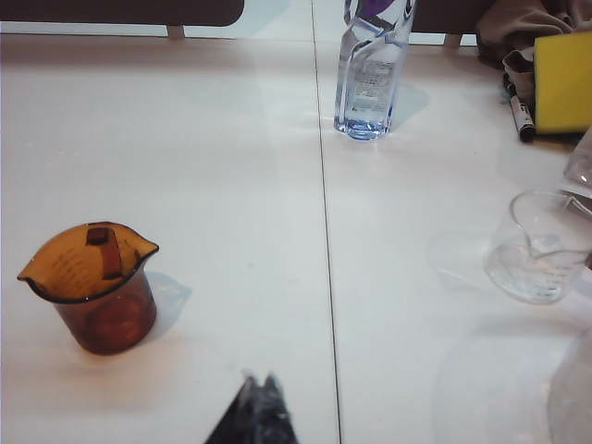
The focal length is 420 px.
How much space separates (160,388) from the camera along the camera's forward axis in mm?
244

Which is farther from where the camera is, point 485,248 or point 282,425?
point 485,248

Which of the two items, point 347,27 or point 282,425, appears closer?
point 282,425

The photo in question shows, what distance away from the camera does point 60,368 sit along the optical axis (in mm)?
251

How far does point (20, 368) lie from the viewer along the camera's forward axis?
250mm

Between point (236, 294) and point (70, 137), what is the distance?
266 millimetres

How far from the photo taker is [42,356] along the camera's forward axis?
256 mm

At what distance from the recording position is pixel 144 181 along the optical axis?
379mm

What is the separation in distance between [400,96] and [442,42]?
0.640ft

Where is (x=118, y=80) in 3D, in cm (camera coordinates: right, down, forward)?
(-22.3, -17.2, 51.6)

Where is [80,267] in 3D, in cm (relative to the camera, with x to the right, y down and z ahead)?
(-13.6, 2.9, 26.0)

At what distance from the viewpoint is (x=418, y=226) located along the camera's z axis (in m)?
0.349

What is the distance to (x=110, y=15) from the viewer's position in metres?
0.587

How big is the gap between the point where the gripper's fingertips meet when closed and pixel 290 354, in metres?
0.173

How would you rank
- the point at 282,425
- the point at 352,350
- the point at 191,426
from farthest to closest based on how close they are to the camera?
1. the point at 352,350
2. the point at 191,426
3. the point at 282,425

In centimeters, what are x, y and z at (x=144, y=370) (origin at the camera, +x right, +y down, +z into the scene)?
(-9.3, 8.9, 25.2)

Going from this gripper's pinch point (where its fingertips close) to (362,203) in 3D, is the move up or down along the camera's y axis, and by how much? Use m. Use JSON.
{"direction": "up", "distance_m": 0.052}

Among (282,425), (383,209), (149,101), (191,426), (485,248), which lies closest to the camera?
(282,425)

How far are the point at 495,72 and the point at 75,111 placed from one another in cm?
52.4

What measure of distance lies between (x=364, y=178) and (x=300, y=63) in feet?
0.828

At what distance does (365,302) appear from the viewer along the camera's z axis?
29.2 centimetres

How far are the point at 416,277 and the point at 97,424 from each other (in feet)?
0.730

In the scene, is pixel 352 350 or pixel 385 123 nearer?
pixel 352 350

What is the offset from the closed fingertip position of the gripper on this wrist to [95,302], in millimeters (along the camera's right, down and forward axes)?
(-97, 5, 122)

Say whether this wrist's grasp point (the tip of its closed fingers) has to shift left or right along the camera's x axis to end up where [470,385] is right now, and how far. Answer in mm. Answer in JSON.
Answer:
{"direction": "right", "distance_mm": 110}

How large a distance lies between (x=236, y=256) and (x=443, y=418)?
0.571 feet

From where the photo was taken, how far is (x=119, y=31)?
619mm
